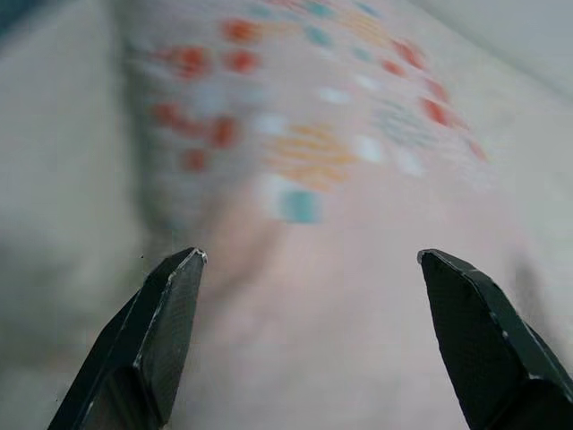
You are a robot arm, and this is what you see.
How far is the patterned fabric at pixel (313, 160) from me, looking through this camera (millimeters)? Roughly is fine.
Answer: From the lens, the patterned fabric at pixel (313, 160) is about 246mm away.
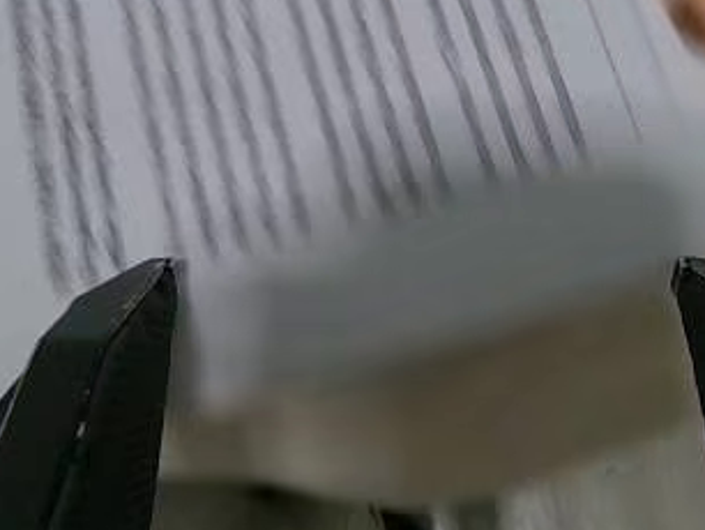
How far is the point at (270, 74) from me, looking through this camera (millimeters)? Roughly is fine.
Answer: From the lens, the point at (270, 74) is about 119mm away.
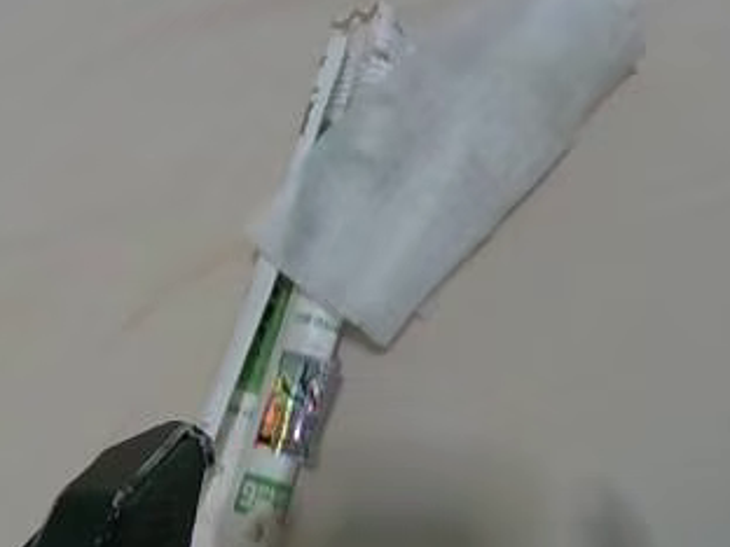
How far is the point at (667, 340) from me, looking through this camera (millimeters)? Roughly is fine.
Answer: From the lens, the point at (667, 340) is about 218mm away.
